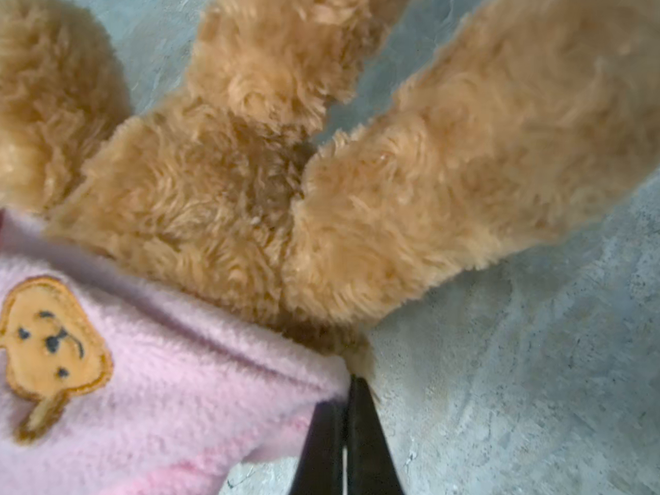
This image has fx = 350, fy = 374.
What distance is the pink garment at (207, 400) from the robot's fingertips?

My estimate: 1.3 inches.

